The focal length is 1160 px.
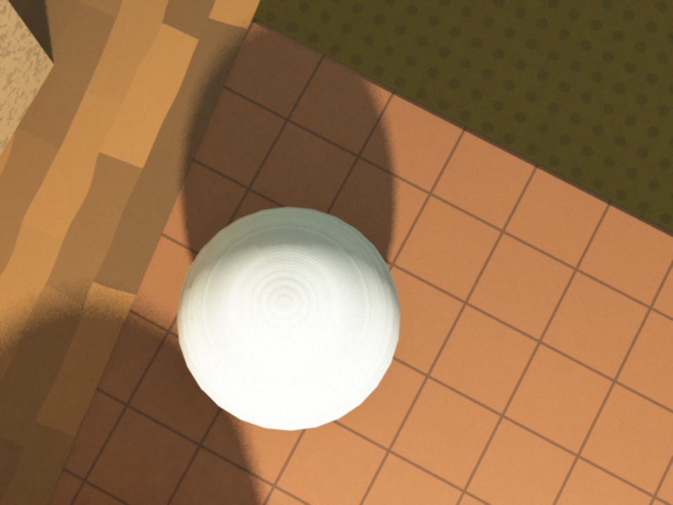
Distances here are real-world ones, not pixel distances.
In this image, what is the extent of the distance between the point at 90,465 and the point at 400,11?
102.5 centimetres

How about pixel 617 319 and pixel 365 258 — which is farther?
pixel 617 319

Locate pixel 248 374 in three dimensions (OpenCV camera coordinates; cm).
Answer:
(-2.1, 2.9, 27.2)

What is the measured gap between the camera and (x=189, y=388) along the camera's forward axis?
322 mm

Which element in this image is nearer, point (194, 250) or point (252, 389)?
point (252, 389)

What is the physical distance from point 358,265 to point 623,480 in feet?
0.334

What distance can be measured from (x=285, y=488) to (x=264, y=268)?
0.076m

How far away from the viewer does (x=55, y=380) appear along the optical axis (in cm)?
32.1

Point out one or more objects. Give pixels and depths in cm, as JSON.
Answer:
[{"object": "ball", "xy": [288, 318], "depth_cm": 26.8}]

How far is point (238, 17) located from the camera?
340mm

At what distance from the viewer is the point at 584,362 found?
323 millimetres

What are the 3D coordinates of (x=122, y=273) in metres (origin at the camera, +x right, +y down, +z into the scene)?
(-0.060, 0.006, 0.327)

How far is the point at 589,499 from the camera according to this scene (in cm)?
31.6

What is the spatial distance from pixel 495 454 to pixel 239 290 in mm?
94

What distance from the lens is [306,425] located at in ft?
0.940

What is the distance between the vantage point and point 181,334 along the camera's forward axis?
28.6cm

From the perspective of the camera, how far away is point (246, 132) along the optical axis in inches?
13.17
